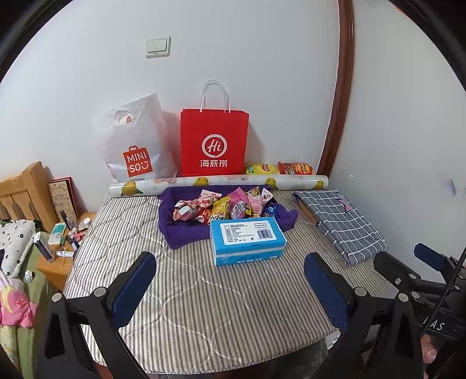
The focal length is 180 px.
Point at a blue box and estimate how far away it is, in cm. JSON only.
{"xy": [245, 240], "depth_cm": 35.8}
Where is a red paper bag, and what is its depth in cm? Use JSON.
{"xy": [214, 136], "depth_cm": 55.8}
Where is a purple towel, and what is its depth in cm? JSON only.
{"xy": [180, 233], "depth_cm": 39.9}
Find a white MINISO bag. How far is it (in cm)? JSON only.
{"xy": [130, 133], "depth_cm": 45.3}
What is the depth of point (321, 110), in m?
0.67
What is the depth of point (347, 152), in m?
0.68
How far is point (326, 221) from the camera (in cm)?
46.6
